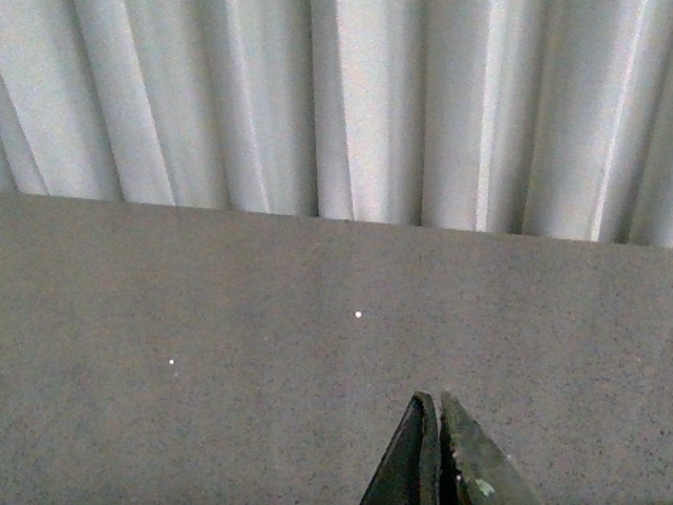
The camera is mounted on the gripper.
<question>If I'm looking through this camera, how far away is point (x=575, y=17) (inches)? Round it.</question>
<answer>22 inches.</answer>
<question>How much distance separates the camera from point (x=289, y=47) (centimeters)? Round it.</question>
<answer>66 centimeters.</answer>
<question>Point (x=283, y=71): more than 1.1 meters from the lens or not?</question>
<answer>Nope.</answer>
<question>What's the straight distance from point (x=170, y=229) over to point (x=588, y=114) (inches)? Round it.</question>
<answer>20 inches.</answer>
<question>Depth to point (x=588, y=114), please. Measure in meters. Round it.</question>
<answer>0.59 meters.</answer>
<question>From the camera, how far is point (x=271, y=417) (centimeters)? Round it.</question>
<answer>44 centimeters.</answer>
